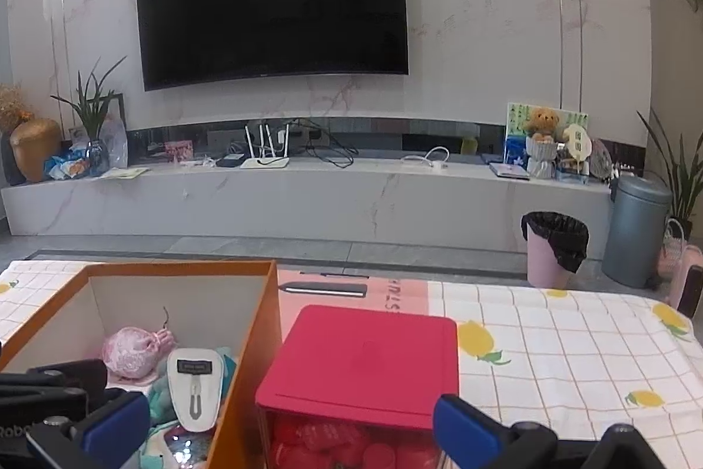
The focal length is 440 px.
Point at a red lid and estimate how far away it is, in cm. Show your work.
Location: (366, 366)
Opposite edges: (275, 357), (457, 376)
Size in the image = √((457 - 275)² + (376 - 357)²) = 183 px
Real size ≈ 11.8 cm
Depth = focal length · real size / size in the image = 440 · 11.8 / 183 = 28.4 cm
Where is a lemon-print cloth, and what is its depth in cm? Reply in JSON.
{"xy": [579, 363], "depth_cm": 42.2}
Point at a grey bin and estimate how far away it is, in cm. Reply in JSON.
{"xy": [641, 201], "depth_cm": 123.3}
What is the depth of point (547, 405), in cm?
37.3
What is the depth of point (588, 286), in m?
1.387
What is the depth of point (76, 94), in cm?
205.9
